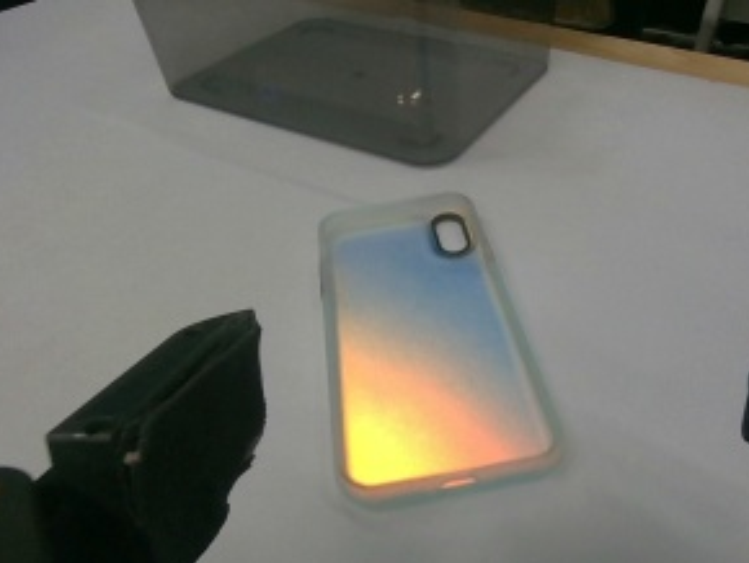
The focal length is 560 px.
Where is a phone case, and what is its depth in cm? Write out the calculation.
Pixel: (437, 349)
Endpoints: (328, 362), (516, 330)
Size in pixels = √((516 - 328)² + (362 - 330)²) = 191 px
True size ≈ 7.5 cm
Distance = focal length · true size / size in pixels = 560 · 7.5 / 191 = 22.0 cm
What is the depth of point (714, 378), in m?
0.21
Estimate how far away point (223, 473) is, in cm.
7.6
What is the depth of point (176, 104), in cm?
37.3
